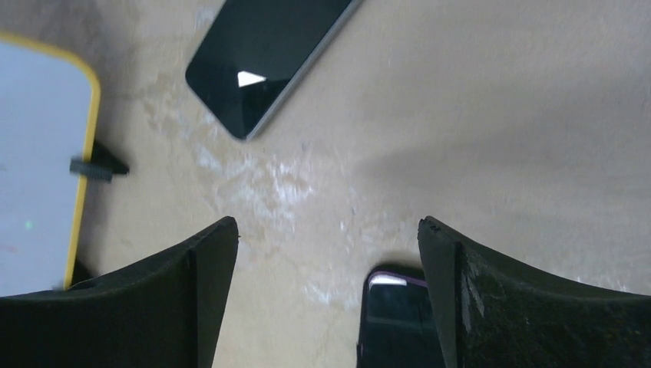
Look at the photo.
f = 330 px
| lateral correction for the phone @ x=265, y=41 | left |
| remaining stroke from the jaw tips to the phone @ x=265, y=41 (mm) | 117 |
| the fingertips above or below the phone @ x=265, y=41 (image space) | below |
